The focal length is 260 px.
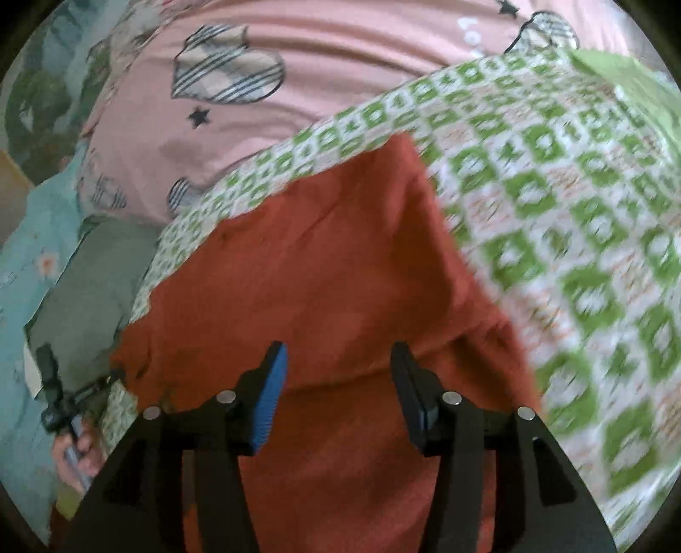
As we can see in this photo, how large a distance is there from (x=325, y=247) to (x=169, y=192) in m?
0.47

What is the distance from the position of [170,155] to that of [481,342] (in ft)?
1.89

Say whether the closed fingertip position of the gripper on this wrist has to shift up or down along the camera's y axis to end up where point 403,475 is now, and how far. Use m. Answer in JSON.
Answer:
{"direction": "down", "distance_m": 0.066}

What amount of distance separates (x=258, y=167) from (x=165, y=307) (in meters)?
0.29

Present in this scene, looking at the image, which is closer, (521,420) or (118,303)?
(521,420)

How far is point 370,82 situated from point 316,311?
0.36 metres

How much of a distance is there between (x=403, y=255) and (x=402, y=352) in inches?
4.05

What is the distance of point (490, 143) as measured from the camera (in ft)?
0.62

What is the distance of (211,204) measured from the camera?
0.46m

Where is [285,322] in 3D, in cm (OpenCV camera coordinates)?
(-4.7, 3.7, 23.0)

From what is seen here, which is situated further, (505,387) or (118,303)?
(118,303)

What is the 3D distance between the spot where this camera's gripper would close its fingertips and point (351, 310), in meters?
0.07

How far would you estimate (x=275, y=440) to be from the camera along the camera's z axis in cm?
17.3

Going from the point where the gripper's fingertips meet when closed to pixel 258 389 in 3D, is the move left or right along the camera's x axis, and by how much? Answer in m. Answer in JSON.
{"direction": "left", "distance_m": 0.028}

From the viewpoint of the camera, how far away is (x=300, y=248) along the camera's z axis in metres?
0.28

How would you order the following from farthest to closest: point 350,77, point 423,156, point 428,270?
point 350,77 > point 423,156 > point 428,270

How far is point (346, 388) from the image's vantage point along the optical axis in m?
0.17

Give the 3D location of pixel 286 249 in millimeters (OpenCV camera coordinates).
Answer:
(-58, -35, 289)

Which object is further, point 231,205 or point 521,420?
point 231,205

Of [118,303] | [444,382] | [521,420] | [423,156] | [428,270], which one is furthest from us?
[118,303]

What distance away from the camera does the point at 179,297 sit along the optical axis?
0.36 m

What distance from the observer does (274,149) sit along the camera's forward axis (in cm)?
40.8

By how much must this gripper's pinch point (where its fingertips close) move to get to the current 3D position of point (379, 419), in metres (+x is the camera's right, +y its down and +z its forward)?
(0.024, 0.045, 0.009)

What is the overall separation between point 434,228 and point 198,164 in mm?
481

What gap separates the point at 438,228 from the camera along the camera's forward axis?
0.582 feet

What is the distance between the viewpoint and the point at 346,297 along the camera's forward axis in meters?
0.20

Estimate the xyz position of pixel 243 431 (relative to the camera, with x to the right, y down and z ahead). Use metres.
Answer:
(-0.028, 0.044, 0.064)
